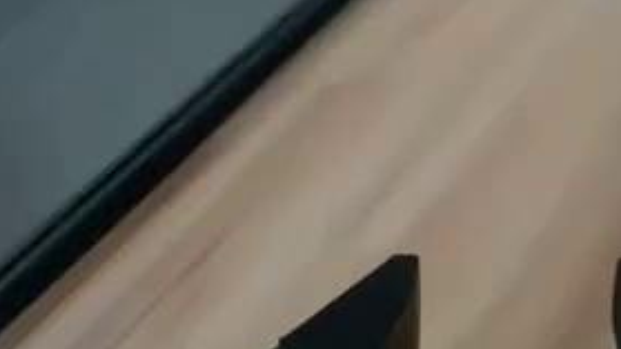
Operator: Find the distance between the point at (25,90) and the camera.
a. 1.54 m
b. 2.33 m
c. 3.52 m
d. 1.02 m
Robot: b. 2.33 m
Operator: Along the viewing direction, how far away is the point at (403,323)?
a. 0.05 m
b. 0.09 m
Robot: b. 0.09 m
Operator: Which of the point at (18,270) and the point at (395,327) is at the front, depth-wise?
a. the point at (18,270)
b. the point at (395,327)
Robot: b. the point at (395,327)
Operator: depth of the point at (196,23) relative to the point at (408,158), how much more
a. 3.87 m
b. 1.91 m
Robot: b. 1.91 m
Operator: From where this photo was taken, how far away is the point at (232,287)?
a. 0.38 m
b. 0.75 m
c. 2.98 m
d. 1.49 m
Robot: a. 0.38 m
